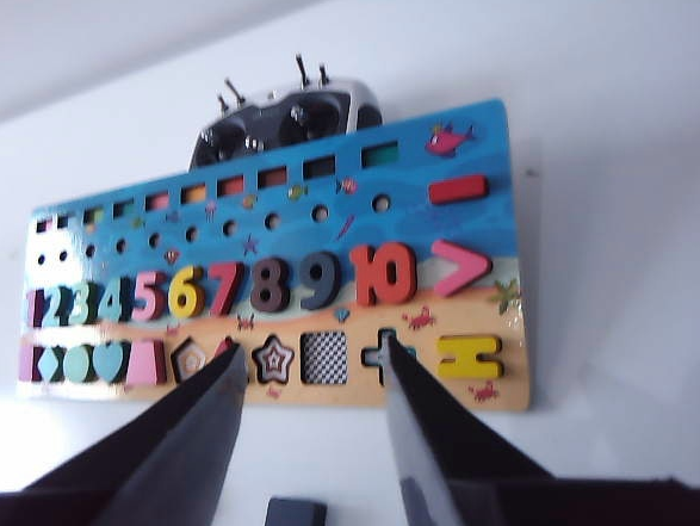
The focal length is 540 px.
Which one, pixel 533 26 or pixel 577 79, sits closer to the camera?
pixel 577 79

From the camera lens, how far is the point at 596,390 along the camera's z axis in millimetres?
275

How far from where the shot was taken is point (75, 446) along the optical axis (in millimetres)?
420

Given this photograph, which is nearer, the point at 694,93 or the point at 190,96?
the point at 694,93

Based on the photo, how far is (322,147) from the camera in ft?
1.175

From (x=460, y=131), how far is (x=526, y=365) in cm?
13.6

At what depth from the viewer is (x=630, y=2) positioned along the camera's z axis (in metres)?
0.391

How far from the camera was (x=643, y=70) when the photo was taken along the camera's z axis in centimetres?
35.7

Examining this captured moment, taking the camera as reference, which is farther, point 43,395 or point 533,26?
point 43,395

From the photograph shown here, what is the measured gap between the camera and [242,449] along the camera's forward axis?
350 mm

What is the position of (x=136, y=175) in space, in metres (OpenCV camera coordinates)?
(-0.228, -0.093, 0.580)

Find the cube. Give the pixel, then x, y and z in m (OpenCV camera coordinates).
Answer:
(291, 524), at (-0.032, 0.143, 0.299)

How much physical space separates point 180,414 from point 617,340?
0.250 meters

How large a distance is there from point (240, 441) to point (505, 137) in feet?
0.817

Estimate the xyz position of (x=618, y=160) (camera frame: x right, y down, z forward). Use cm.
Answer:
(16.4, -6.3, 33.4)

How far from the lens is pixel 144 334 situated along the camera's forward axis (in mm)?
410

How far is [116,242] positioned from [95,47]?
1.286 feet

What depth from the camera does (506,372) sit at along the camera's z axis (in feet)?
0.936
